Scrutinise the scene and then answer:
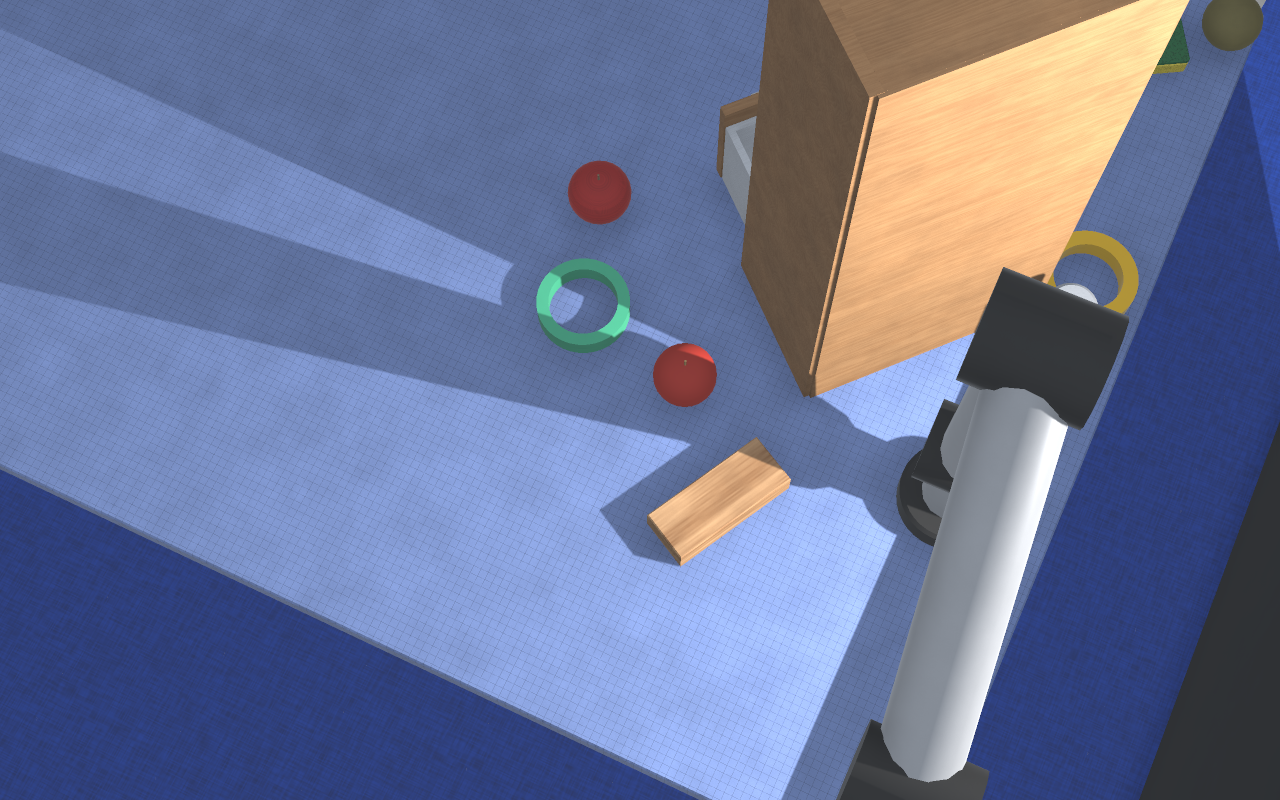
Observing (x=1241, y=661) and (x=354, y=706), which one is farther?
(x=354, y=706)

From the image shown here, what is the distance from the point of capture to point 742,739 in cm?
184.4

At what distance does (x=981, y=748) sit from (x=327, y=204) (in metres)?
1.306

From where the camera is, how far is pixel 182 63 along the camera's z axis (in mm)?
2115

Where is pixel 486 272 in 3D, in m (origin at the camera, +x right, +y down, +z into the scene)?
(-0.170, -0.141, 2.022)

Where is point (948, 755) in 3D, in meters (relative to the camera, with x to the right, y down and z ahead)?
(0.215, 0.248, 1.273)

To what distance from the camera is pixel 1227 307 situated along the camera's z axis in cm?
294.2

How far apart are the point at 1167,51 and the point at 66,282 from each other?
1266 millimetres

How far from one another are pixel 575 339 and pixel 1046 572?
1.129 meters

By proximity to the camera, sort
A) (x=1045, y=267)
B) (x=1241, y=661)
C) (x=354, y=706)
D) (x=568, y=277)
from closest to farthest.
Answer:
(x=1045, y=267) → (x=568, y=277) → (x=1241, y=661) → (x=354, y=706)

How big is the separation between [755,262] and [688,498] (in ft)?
0.865

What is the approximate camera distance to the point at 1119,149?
2.066 meters

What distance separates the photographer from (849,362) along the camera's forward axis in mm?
1909

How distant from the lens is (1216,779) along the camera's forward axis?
7.404 ft

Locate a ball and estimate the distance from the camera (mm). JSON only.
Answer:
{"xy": [1232, 23], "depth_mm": 2052}

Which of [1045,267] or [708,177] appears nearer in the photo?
[1045,267]

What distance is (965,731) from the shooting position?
1274 millimetres

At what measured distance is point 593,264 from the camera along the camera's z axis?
6.553ft
